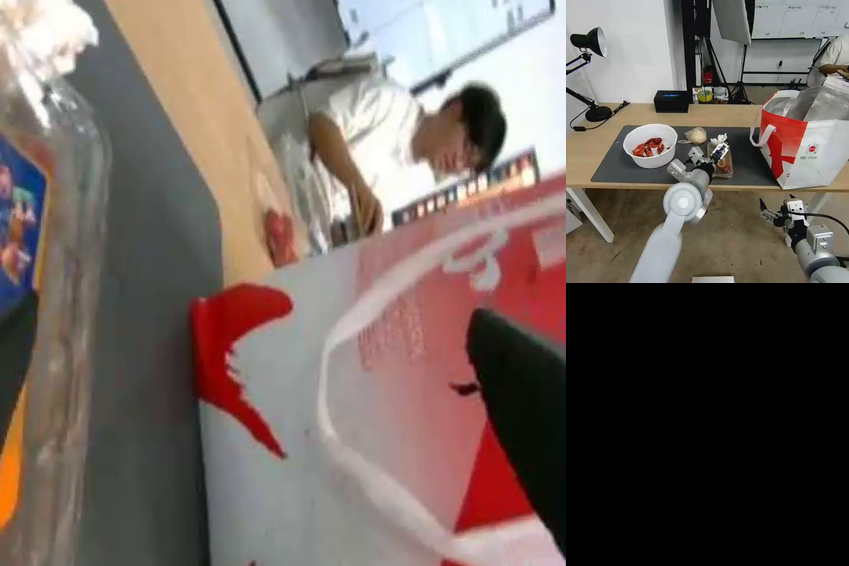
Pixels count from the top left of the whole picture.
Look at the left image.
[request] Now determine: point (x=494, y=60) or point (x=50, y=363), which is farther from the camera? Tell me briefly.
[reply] Of point (x=494, y=60) and point (x=50, y=363), the more remote from the camera is point (x=494, y=60).
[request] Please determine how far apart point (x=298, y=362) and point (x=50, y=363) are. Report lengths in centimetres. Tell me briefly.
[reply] Straight-line distance, point (x=298, y=362) to point (x=50, y=363): 14 cm.
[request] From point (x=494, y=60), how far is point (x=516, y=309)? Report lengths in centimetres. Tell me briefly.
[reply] Taking depth into account, point (x=494, y=60) and point (x=516, y=309) are 308 cm apart.
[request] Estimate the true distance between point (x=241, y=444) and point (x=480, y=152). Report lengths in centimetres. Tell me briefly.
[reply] A straight line from point (x=241, y=444) to point (x=480, y=152) would be 197 cm long.
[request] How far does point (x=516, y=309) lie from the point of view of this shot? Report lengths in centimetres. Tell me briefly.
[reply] Point (x=516, y=309) lies at roughly 27 cm from the camera.
